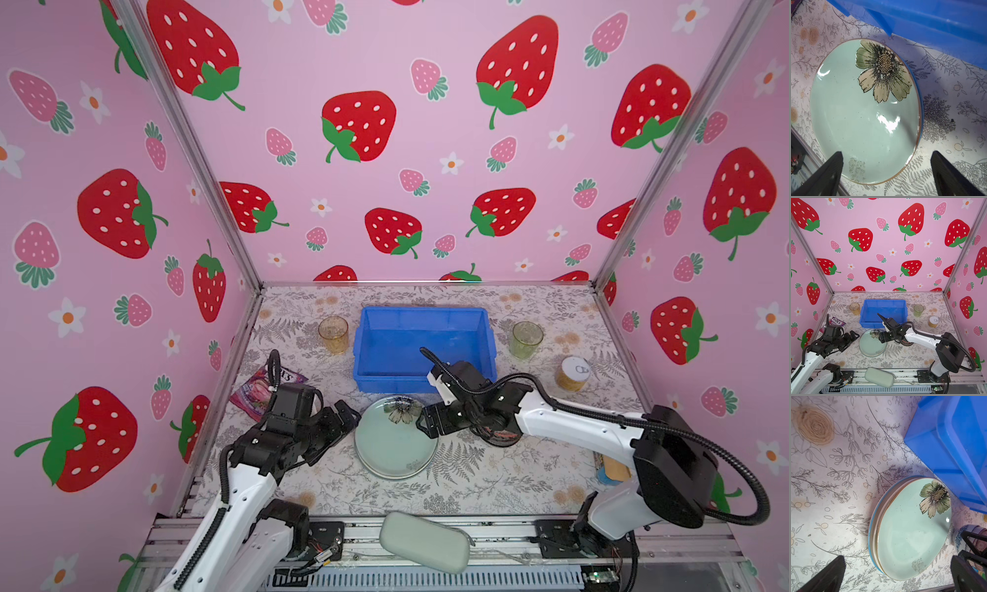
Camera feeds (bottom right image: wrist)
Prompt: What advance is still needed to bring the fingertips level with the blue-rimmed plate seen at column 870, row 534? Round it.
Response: 0.07 m

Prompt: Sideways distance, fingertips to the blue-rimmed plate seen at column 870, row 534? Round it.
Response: Left by 0.04 m

